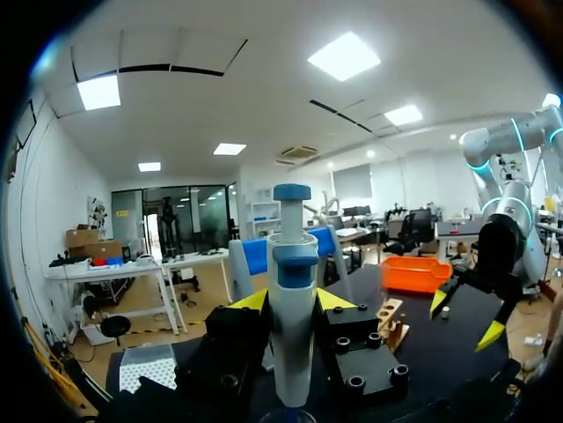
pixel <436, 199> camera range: 3.85 m.
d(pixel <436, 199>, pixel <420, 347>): 5.16 m.
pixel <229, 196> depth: 6.15 m.
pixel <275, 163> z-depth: 5.29 m.
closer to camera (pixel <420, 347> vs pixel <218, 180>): Pixel <420, 347>.
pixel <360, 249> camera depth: 2.76 m.
